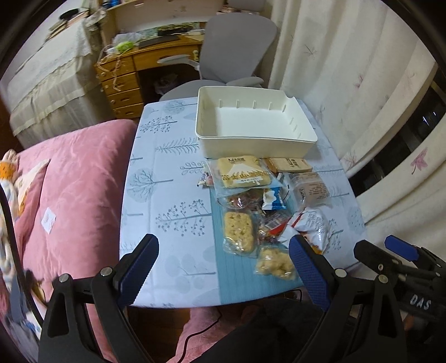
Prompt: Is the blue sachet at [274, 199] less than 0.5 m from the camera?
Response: Yes.

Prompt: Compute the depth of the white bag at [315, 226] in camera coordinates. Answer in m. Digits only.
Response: 0.32

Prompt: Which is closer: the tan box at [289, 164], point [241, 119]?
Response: tan box at [289, 164]

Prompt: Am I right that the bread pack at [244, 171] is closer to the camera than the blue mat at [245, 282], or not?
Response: No.

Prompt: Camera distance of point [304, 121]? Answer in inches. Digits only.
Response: 17

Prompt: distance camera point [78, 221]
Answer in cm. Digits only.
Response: 46

